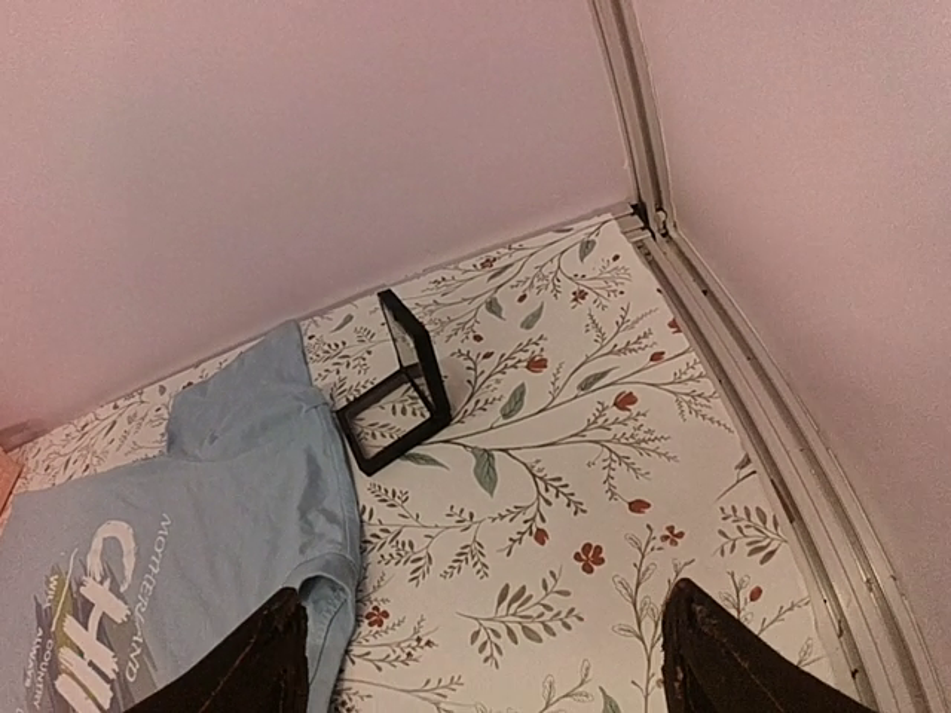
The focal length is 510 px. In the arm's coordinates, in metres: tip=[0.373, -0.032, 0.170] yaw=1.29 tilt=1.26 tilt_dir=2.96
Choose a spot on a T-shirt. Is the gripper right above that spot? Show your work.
T-shirt: pixel (134, 565)
Spot straight below the gripper: (595, 695)
Error right in the picture ≈ -0.380 m
Error up in the picture ≈ 0.098 m
Picture right, in the arm's axes = (cos(yaw), sin(yaw)) = (cos(1.29), sin(1.29)) = (0.277, 0.961)
Picture up, in the arm's axes = (-sin(yaw), cos(yaw)) = (-0.961, 0.277)
Move = error right × picture right + error up × picture up = -0.380 × (0.277, 0.961) + 0.098 × (-0.961, 0.277) = (-0.199, -0.338) m
Goal = tip + move = (0.373, -0.032) + (-0.199, -0.338) = (0.174, -0.370) m
Distance to move = √((-0.199)² + (-0.338)²) = 0.392 m
Lined up (within 0.02 m)? 0.392 ≥ 0.02, so no
